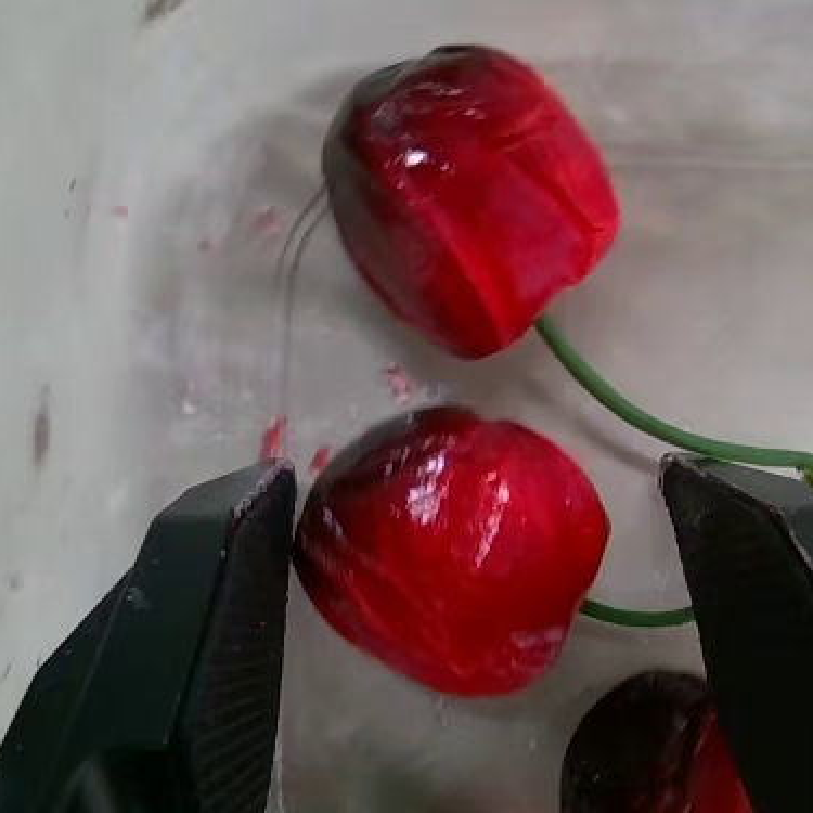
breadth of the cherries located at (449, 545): 3.2 cm
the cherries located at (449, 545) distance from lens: 8.1 cm
